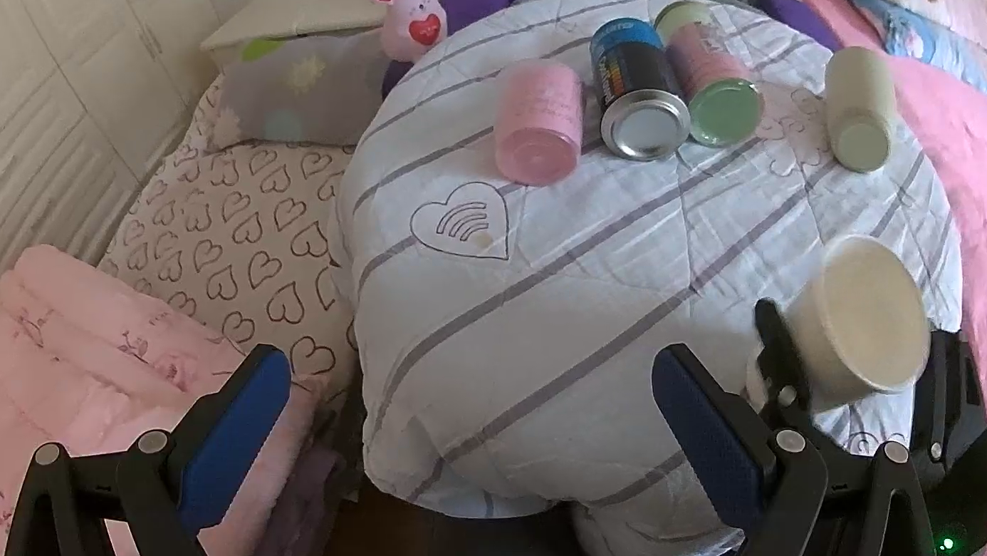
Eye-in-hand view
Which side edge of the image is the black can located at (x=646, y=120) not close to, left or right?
left
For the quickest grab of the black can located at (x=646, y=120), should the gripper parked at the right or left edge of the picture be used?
right
